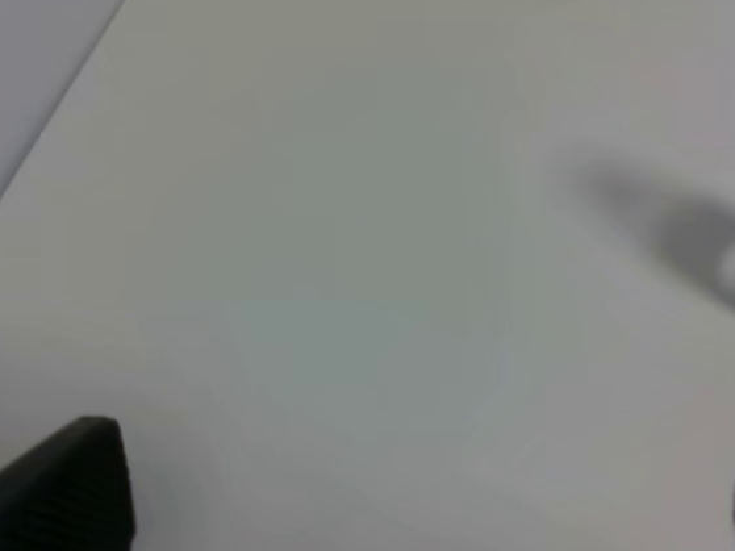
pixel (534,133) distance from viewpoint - 18.2 in.
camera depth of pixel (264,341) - 15.7 in.
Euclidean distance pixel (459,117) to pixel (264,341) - 7.0 in.
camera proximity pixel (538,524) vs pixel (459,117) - Pixel (538,524).
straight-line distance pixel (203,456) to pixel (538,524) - 6.1 in.
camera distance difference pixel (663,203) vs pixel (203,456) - 2.6 in.
